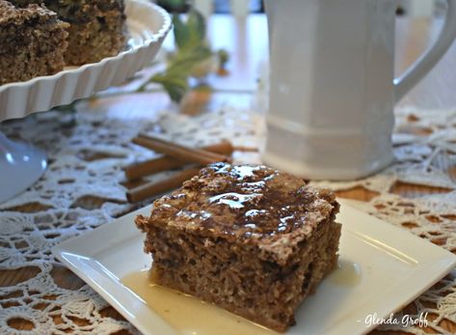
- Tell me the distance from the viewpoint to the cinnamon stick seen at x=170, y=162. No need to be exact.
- approx. 0.53 metres
